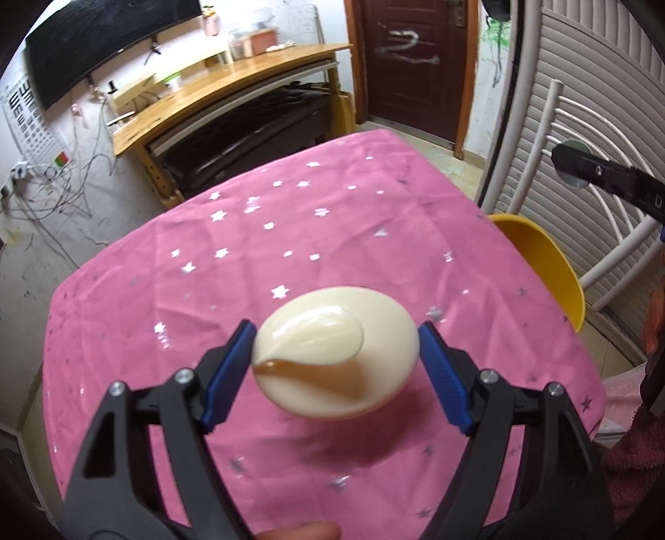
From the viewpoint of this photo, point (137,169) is one hundred four centimetres away.
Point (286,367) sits ten centimetres from the camera.
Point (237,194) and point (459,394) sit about twenty-six centimetres from each other.
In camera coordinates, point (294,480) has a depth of eleven centimetres.
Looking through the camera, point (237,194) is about twenty-five centimetres away.
